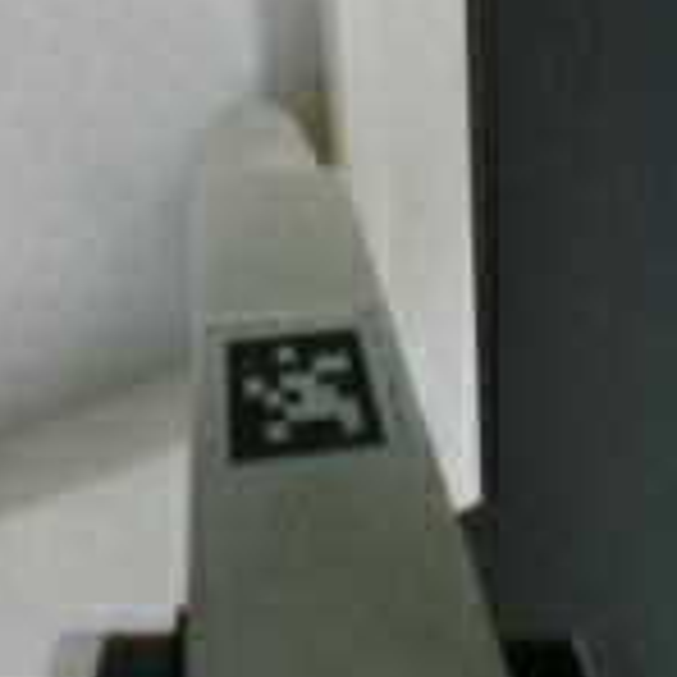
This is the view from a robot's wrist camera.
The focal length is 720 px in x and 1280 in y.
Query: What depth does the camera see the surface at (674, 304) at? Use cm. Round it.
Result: It's about 22 cm away.
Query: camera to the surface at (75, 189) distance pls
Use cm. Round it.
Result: That's 17 cm.
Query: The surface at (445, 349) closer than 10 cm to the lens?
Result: No
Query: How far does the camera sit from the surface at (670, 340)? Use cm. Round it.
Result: Around 22 cm.
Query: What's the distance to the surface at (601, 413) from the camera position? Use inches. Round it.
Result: 9 in.
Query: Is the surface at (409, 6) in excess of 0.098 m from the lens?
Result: Yes
